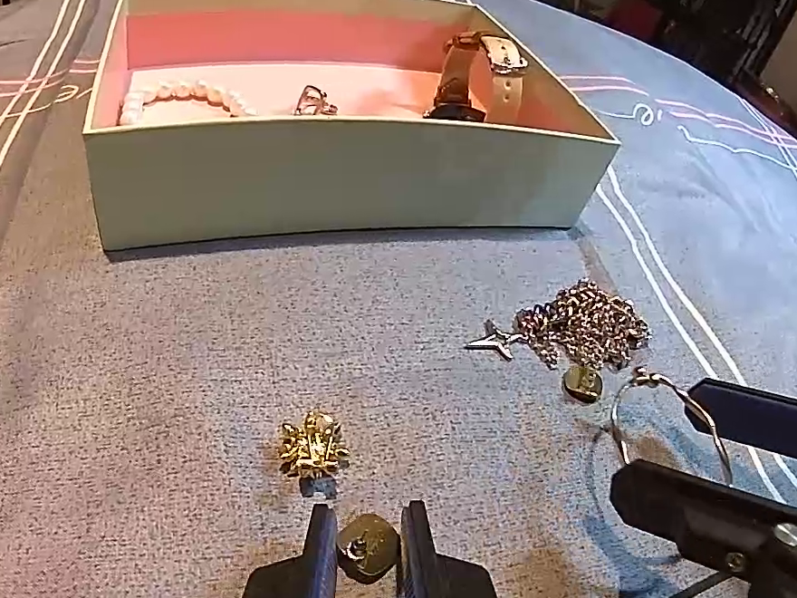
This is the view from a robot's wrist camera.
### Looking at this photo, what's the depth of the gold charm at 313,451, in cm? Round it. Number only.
14

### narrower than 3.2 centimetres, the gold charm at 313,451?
yes

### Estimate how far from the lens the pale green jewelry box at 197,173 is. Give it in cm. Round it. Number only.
16

